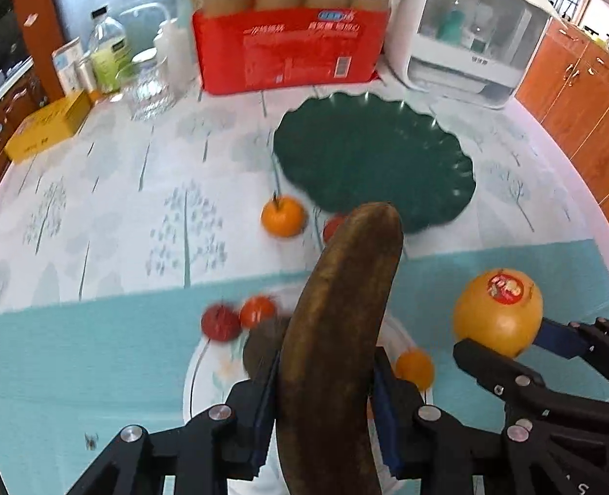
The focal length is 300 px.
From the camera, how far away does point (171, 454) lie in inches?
2.40

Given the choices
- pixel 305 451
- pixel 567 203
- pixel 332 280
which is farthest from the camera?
pixel 567 203

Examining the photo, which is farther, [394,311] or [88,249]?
[88,249]

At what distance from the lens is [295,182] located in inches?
11.50

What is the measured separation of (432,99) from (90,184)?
1.836ft

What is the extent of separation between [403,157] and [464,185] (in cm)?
8.4

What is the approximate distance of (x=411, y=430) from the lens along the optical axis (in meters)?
0.069

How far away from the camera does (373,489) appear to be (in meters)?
0.083

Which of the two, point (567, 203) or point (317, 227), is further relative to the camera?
point (567, 203)

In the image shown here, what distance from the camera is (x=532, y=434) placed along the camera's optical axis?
53 mm

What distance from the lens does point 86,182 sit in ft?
1.077

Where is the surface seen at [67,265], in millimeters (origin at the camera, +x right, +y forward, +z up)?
(-271, 264, -11)

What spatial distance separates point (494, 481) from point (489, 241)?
0.307 metres

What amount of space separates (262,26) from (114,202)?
0.966 feet

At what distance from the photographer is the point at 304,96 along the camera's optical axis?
0.427 meters

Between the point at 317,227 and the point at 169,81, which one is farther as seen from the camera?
the point at 169,81

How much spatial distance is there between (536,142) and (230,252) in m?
0.594

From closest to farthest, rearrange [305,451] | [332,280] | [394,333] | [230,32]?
1. [305,451]
2. [332,280]
3. [394,333]
4. [230,32]

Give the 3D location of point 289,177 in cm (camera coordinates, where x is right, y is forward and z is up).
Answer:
(-1.6, 29.7, 7.0)

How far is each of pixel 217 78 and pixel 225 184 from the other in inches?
8.06

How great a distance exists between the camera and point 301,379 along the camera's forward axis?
0.305 ft

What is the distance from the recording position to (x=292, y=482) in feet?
0.264

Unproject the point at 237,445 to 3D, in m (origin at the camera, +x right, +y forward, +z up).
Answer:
(-0.019, 0.067, -0.052)
